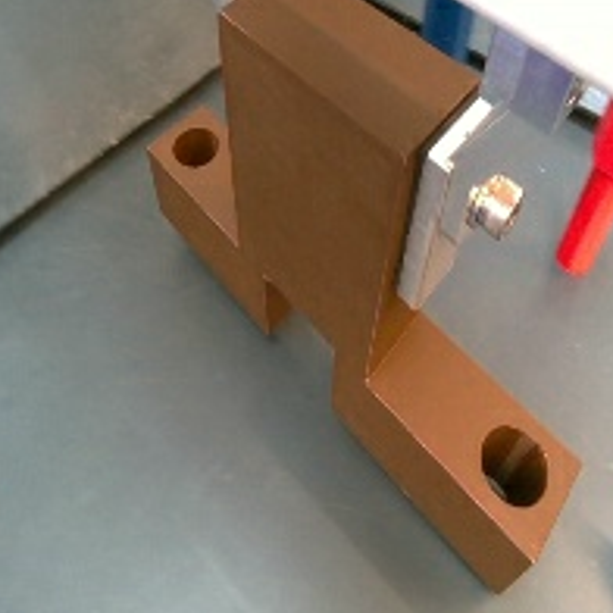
If I'm looking through this camera, how far away is the point at (570, 236)?
Approximately 218 mm.
Compared with the point at (220, 383), is the point at (217, 64) farther from the camera?
Yep.
Figure out the depth difference between the point at (64, 89) and the closer point at (389, 236)
Approximately 118 mm.
distance camera the point at (17, 558)
Approximately 168 mm.
The point at (220, 448) is how far from the camera?
Approximately 187 mm.
